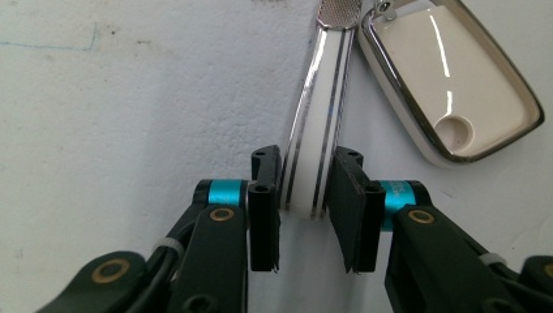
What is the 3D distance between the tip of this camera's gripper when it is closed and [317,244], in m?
0.030

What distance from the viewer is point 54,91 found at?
13.0cm

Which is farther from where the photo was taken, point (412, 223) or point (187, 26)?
point (187, 26)

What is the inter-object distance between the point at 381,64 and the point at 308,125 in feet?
0.150

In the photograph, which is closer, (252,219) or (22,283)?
(252,219)

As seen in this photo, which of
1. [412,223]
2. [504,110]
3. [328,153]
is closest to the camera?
[412,223]

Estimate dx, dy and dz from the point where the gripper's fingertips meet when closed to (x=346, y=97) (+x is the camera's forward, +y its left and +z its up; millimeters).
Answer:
(6, -20, 32)

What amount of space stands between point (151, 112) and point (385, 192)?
103 millimetres

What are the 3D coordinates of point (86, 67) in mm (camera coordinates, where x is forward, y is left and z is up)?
(129, 87, 41)

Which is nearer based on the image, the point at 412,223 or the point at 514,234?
the point at 412,223

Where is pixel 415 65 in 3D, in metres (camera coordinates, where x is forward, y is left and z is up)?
(0.118, -0.058, 0.038)

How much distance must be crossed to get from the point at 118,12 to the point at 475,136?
165mm

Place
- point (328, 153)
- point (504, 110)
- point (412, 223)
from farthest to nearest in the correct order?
point (504, 110) > point (328, 153) > point (412, 223)

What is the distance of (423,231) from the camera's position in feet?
0.205

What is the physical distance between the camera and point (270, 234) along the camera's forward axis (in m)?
0.077

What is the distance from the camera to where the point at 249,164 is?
12.0cm

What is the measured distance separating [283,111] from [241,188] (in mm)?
51

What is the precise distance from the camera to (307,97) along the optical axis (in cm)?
11.5

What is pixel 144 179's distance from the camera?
0.405 ft

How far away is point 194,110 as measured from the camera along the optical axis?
124 mm

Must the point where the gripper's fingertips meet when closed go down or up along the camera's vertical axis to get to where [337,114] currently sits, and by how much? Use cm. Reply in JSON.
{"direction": "up", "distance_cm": 2.4}

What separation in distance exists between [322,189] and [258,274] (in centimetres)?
5.1

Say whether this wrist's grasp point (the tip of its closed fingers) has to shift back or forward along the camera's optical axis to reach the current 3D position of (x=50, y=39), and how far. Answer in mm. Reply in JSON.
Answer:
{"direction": "forward", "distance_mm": 18}

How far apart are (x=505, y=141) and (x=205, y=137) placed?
12.2 cm

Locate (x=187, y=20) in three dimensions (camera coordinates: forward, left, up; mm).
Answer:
(127, 40, 61)

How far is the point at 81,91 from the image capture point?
0.422 feet

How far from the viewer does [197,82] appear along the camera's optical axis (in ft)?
0.408
